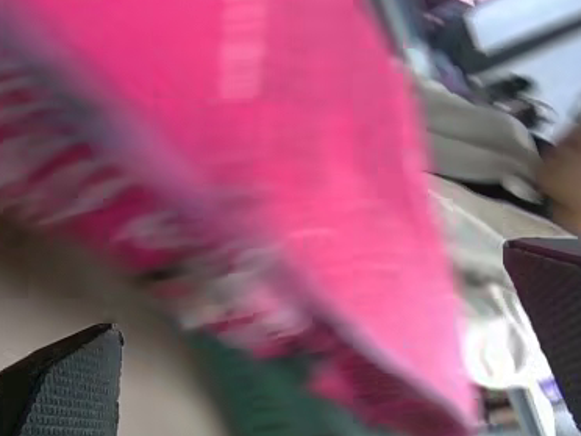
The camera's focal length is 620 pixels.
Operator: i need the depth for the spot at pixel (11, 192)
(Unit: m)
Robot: 0.094
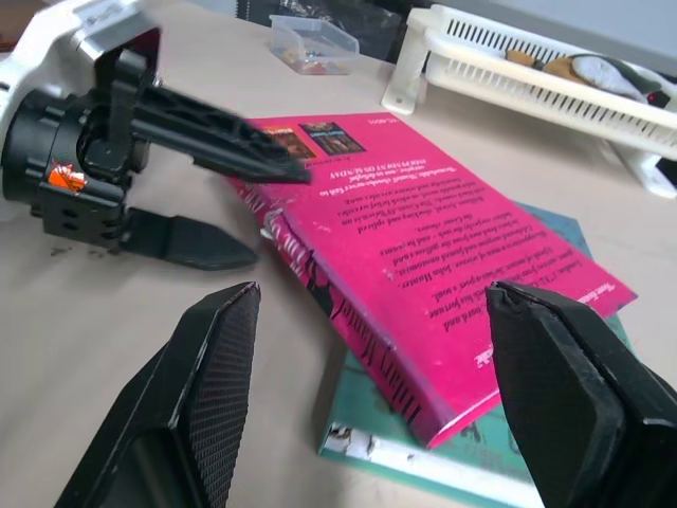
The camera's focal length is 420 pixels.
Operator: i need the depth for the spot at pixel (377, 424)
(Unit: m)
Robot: 0.176
